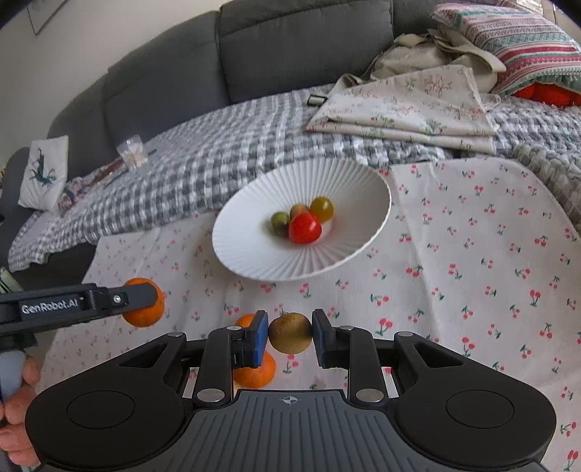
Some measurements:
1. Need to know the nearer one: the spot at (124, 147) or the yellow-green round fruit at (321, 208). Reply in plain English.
That's the yellow-green round fruit at (321, 208).
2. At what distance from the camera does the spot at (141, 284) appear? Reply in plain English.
It's 7.1 inches away.
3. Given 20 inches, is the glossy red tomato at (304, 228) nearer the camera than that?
yes
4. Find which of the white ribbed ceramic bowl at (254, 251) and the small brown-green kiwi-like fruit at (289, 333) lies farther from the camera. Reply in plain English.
The white ribbed ceramic bowl, I'd say.
